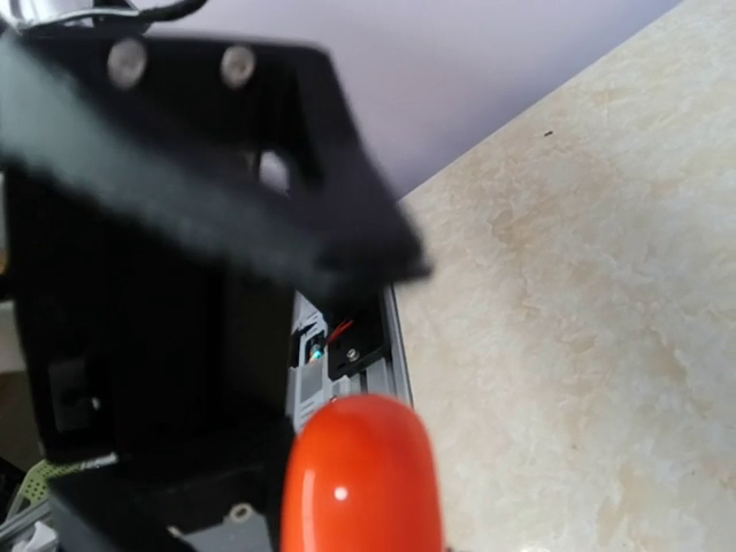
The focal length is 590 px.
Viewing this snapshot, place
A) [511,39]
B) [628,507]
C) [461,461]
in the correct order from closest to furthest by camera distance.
[628,507]
[461,461]
[511,39]

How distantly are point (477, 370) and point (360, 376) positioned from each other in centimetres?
13.3

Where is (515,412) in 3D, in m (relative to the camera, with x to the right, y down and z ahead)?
(0.107, 0.094, 0.395)

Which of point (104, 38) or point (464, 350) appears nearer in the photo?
point (104, 38)

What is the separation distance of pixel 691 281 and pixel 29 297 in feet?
1.270

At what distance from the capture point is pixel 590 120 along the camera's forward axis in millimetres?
584

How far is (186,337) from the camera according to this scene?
13.6 centimetres

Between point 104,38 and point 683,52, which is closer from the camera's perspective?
point 104,38

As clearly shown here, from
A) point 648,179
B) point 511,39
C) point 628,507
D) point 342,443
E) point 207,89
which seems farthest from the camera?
point 511,39

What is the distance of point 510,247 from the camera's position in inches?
20.79

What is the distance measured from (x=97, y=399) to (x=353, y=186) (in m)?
0.093

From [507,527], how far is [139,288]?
293 millimetres

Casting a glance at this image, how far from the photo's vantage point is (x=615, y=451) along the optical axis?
0.323 metres

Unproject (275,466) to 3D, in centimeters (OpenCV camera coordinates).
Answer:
(-2.2, 4.8, 14.3)

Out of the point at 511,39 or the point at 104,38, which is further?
the point at 511,39

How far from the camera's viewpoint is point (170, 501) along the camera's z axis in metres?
0.130

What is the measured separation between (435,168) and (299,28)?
25.9 centimetres

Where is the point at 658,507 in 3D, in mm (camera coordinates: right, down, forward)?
(158, 124, 282)

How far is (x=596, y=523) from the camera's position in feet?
0.981

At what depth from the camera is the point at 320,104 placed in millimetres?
104

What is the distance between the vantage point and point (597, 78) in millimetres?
632

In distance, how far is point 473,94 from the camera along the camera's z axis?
0.734 meters

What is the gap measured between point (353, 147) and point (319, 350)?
0.545 m
